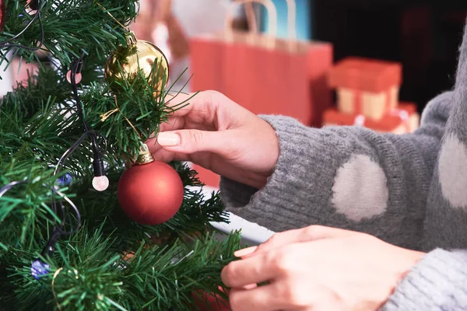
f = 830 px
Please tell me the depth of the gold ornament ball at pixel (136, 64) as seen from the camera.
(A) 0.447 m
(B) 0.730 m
(B)

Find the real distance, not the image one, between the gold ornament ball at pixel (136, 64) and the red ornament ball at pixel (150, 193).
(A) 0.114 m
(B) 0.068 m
(A)

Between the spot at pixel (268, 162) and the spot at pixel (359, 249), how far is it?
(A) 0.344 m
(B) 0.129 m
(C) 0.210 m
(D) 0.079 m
(C)

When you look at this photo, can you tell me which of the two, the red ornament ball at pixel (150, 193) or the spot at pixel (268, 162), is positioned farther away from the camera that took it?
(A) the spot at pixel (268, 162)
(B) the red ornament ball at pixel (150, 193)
(A)

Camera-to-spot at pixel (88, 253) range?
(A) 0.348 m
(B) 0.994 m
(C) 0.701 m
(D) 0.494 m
(C)

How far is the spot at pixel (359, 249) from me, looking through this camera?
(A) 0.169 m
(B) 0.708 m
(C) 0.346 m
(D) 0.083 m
(B)

